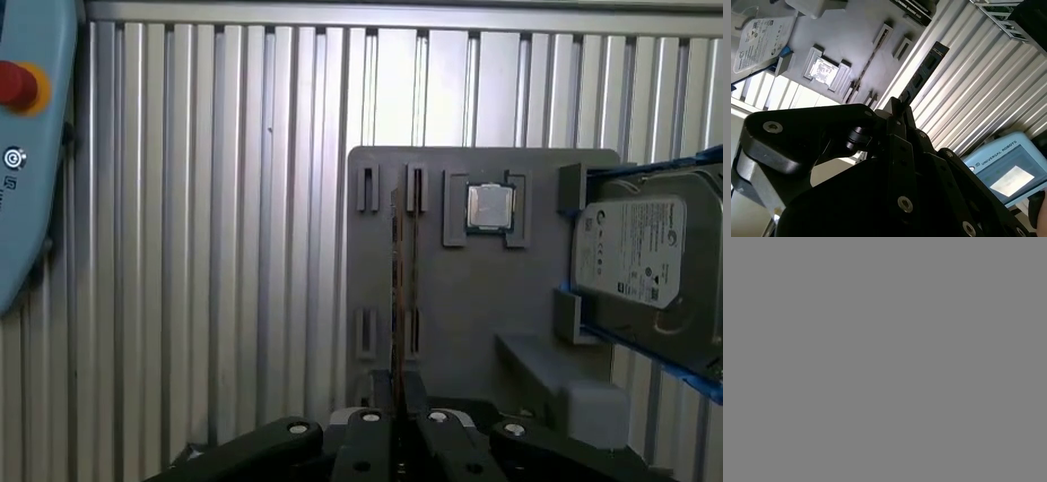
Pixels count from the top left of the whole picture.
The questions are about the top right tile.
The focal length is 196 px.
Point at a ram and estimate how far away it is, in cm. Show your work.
Position in the image: (926, 68)
Edges: (902, 101), (942, 45)
Span in the image = √((942 − 902)² + (101 − 45)²) = 69 px
Real span ≈ 4.9 cm
Distance from the camera = focal length × real span / span in the image = 196 × 4.9 / 69 = 13.9 cm
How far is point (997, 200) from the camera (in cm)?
9.0
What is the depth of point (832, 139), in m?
0.099
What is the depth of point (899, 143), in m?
0.094
